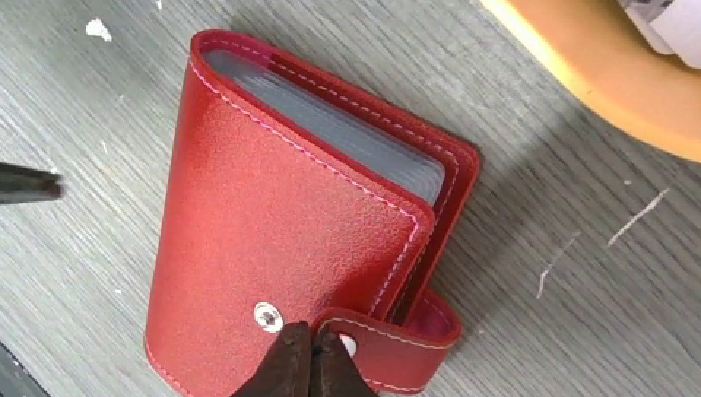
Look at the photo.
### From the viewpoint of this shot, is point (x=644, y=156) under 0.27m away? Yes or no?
yes

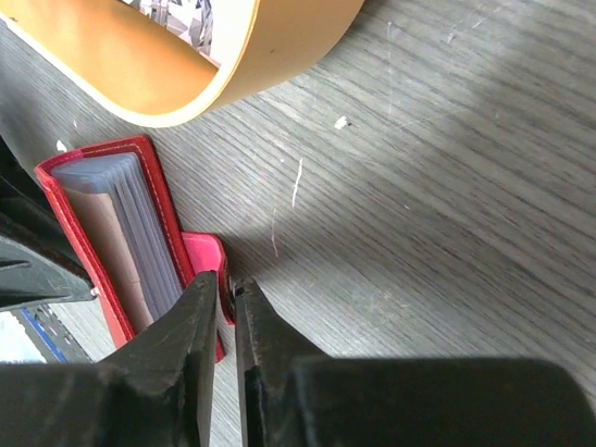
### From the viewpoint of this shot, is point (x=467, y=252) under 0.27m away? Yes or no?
yes

